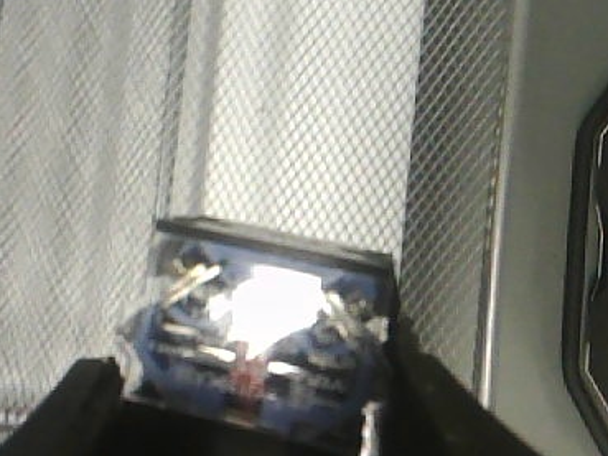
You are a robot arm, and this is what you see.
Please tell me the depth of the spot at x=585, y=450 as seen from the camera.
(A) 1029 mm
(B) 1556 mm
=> A
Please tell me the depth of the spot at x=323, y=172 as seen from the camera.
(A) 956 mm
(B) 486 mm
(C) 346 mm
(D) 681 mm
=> C
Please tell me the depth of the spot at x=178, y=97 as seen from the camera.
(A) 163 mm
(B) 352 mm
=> B
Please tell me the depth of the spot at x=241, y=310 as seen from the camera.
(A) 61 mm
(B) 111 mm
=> B
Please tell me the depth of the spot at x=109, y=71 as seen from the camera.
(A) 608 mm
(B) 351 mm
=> B
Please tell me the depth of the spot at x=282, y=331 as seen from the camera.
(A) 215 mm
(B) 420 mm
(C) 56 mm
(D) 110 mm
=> D
